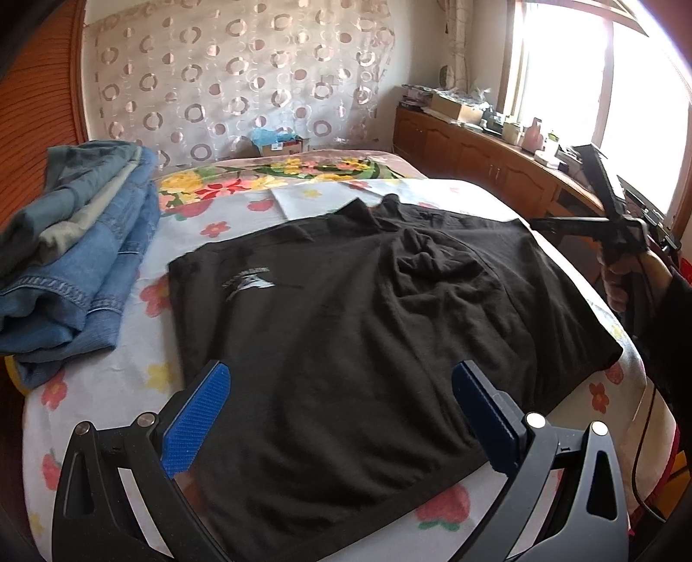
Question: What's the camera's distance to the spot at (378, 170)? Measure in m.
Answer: 1.267 metres

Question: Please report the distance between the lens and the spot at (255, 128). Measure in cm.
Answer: 172.5 centimetres

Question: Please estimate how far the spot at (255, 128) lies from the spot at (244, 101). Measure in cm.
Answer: 25.5 centimetres

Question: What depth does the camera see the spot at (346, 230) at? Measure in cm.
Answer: 28.1 centimetres

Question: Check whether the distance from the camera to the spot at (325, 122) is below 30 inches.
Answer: nope

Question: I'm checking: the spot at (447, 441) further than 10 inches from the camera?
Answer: nope

